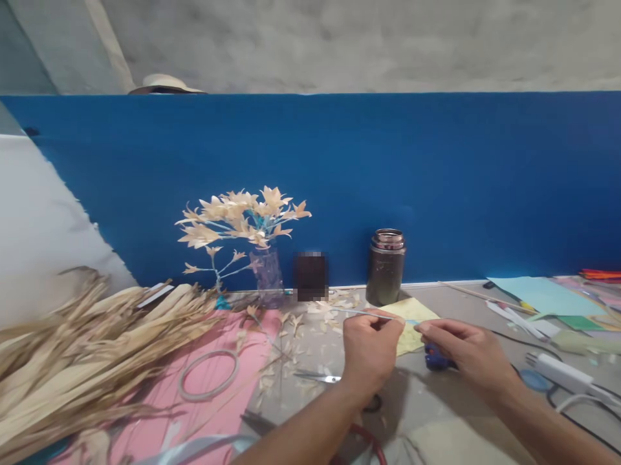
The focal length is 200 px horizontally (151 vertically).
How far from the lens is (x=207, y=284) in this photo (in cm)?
62.1

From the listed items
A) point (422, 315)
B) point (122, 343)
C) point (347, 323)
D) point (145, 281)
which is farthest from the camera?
point (145, 281)

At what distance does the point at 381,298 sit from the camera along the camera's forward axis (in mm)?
482

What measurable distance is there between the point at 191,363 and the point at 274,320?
162 mm

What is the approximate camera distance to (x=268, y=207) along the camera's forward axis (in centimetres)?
36.3

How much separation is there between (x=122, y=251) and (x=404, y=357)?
701 mm

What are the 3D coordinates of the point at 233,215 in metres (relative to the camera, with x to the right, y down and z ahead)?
(-0.128, -0.039, 0.362)

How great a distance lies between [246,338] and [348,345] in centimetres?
26.9

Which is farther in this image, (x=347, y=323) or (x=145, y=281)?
(x=145, y=281)

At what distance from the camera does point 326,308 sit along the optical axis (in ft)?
0.860

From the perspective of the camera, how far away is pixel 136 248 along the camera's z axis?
55.6cm

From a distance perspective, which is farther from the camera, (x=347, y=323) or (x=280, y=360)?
(x=280, y=360)

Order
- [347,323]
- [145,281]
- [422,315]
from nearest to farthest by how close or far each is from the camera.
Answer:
[347,323] < [422,315] < [145,281]

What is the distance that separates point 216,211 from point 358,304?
1.404ft

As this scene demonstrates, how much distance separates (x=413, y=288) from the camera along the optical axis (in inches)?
21.95

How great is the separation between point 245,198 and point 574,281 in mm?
928

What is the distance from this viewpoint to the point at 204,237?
0.315 meters

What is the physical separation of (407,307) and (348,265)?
0.215 m

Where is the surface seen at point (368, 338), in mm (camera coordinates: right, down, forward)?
(72, 173, 245)

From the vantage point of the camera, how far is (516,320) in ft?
1.341

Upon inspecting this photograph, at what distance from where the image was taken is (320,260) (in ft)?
1.692

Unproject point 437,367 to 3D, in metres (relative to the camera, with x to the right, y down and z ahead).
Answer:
(0.214, 0.302, 0.325)
